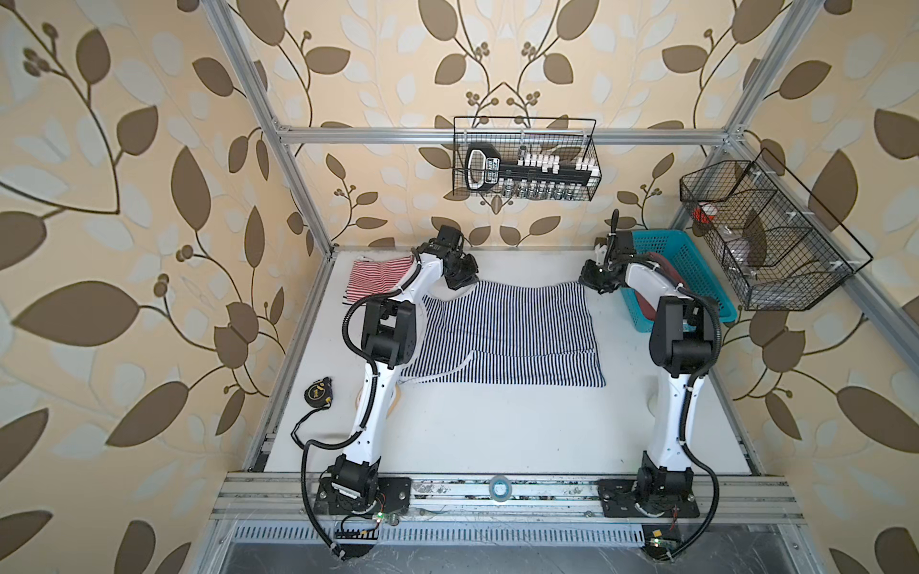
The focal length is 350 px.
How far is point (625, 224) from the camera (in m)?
1.182
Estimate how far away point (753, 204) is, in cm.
82.1
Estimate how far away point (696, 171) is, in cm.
85.0
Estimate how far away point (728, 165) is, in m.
0.936
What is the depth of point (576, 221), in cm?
117.9
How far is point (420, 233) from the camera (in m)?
1.202
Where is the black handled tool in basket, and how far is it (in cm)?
(485, 170), 85.3 cm
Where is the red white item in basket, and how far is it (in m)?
(710, 210), 0.885 m
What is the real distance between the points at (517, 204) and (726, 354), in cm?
73.8
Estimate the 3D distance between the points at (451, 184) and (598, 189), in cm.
36.1
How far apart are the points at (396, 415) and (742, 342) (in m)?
0.918
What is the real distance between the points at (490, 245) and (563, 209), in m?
0.279
